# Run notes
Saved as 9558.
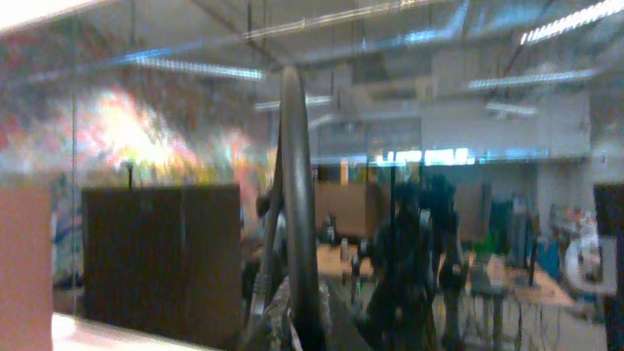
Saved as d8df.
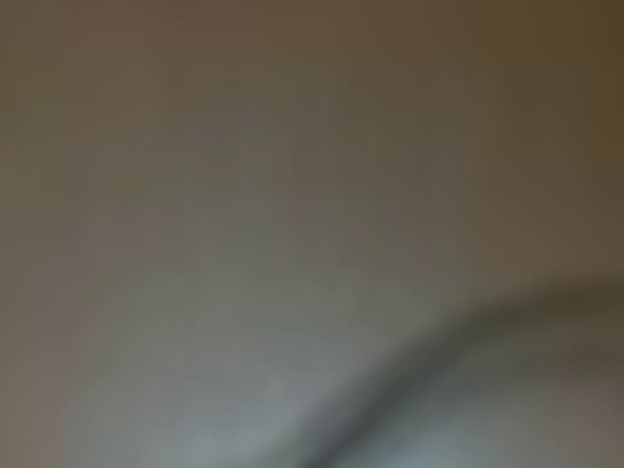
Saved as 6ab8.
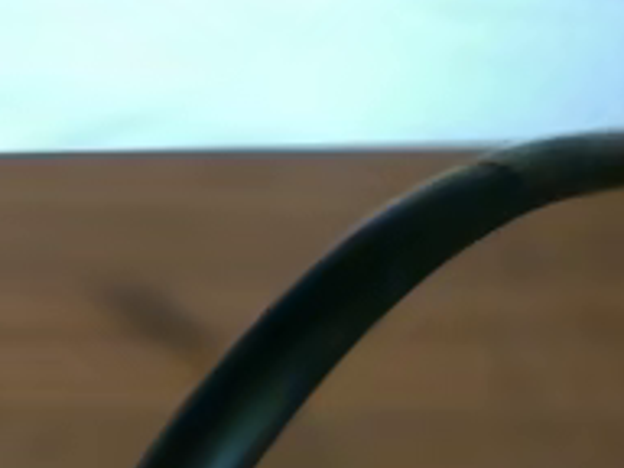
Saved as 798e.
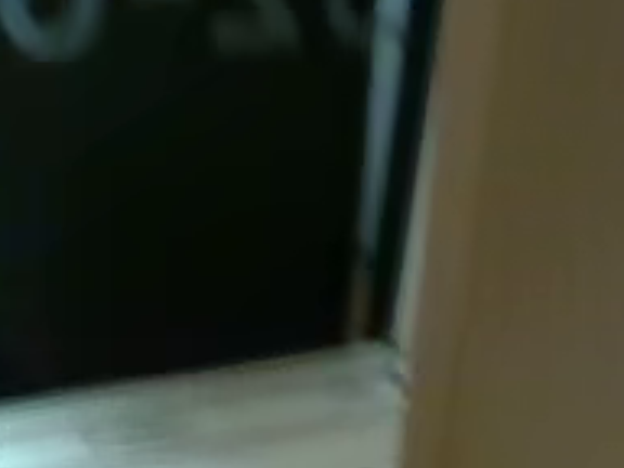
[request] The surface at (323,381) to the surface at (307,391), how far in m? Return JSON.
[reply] {"result_m": 0.016}
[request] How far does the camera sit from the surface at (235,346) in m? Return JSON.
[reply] {"result_m": 0.719}
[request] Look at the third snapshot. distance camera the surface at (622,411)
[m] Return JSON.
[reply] {"result_m": 0.551}
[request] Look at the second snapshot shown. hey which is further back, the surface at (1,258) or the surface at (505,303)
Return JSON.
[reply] {"result": "surface at (505,303)"}
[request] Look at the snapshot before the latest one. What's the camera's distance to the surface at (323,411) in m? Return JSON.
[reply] {"result_m": 0.534}
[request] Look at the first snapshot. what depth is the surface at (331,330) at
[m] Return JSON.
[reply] {"result_m": 0.065}
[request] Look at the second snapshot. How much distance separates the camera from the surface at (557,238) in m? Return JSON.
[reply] {"result_m": 0.292}
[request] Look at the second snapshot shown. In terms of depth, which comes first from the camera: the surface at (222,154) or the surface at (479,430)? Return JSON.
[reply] {"result": "surface at (222,154)"}
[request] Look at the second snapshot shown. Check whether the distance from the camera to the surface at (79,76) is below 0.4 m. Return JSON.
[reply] {"result": true}
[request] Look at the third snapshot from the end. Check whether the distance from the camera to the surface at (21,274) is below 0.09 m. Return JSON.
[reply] {"result": false}
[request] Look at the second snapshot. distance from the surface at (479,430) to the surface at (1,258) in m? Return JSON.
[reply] {"result_m": 0.133}
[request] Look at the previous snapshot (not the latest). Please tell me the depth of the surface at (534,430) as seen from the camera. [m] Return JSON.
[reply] {"result_m": 0.541}
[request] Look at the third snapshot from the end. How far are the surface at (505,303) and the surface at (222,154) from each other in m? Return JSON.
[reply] {"result_m": 0.086}
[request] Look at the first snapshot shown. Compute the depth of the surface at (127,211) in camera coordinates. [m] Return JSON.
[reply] {"result_m": 1.042}
